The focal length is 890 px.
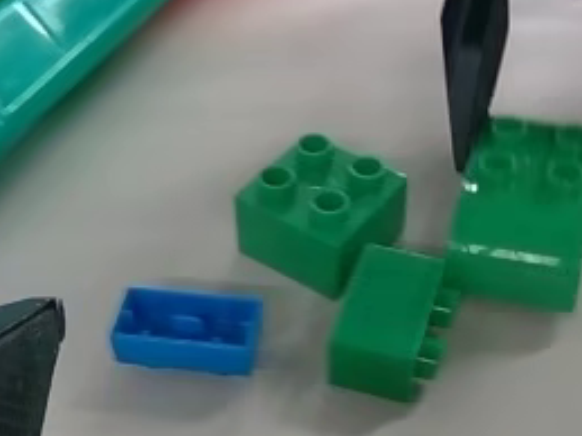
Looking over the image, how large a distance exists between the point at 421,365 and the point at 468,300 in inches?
1.22

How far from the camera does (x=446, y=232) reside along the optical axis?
23.7 cm

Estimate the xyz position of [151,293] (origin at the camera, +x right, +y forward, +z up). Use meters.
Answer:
(-0.032, 0.204, -0.017)

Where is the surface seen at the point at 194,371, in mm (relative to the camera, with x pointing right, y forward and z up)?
(-23, 207, -36)

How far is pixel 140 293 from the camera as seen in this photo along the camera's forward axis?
0.670 ft

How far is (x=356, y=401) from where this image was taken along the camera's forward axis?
7.80 inches

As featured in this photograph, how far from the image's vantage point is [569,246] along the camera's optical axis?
0.693ft

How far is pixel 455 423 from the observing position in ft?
0.629

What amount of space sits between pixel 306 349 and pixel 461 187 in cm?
7.1

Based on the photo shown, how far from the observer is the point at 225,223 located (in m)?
0.246

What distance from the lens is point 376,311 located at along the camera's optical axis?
199 millimetres

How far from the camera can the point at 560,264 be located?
208 millimetres

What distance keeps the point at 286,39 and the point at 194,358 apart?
0.150 m

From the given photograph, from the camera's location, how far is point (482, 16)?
0.238 meters

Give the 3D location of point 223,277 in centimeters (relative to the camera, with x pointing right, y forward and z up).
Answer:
(-1.7, 23.0, -1.6)
